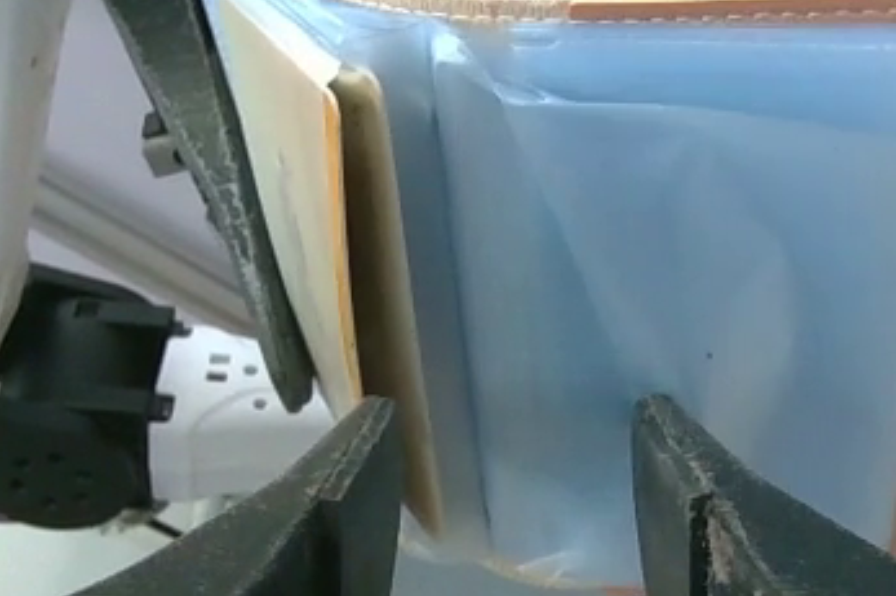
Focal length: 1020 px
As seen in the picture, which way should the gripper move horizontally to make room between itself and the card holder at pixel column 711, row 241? left
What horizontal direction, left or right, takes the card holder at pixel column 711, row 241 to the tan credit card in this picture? left
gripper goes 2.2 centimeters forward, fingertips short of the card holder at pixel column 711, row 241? no
